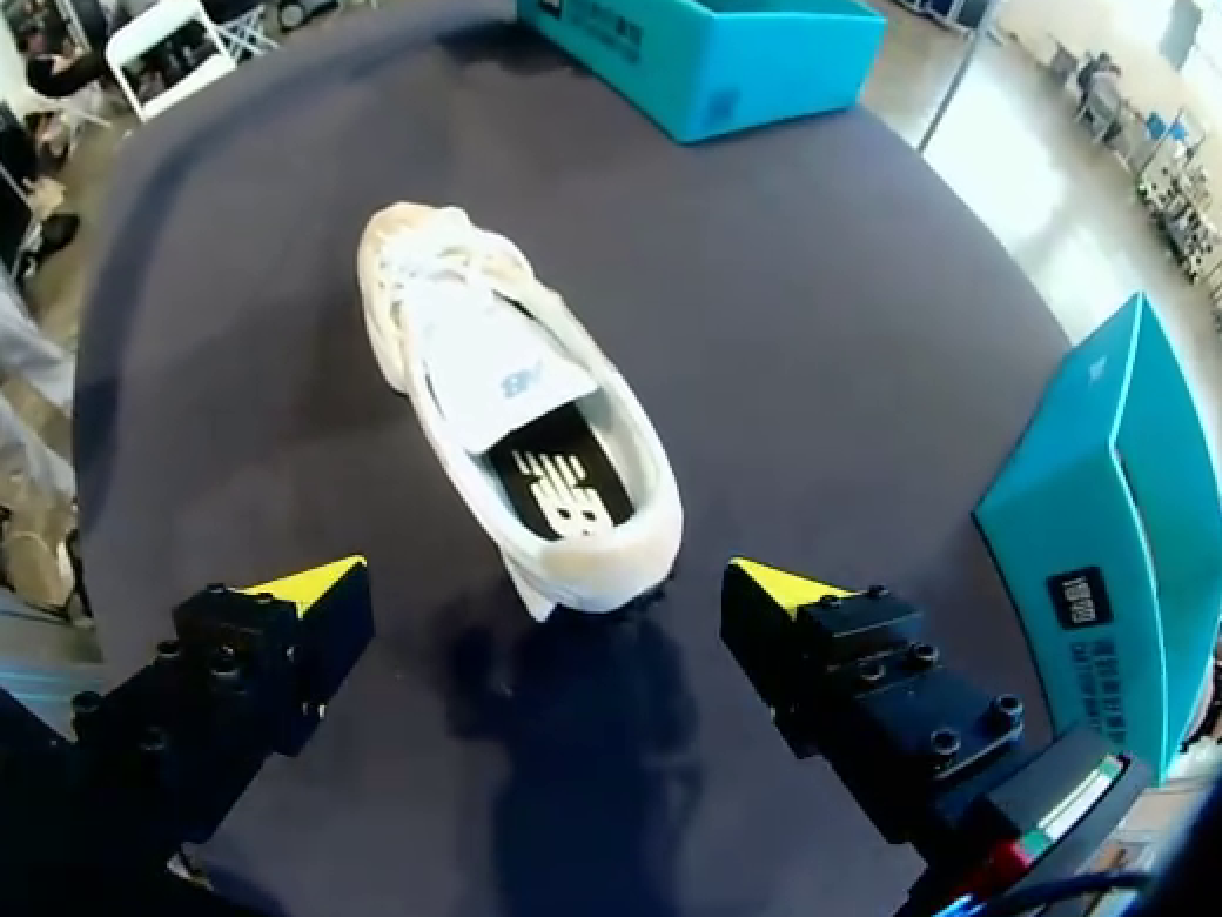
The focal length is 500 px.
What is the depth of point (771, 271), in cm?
35.4
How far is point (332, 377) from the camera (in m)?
0.319
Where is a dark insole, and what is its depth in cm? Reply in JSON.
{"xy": [567, 492], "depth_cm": 24.3}
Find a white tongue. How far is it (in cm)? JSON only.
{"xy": [499, 372], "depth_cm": 21.5}
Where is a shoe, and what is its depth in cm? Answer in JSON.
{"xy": [551, 396], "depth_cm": 21.1}
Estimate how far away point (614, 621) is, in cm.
25.3
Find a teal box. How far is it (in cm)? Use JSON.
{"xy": [755, 45], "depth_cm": 33.2}
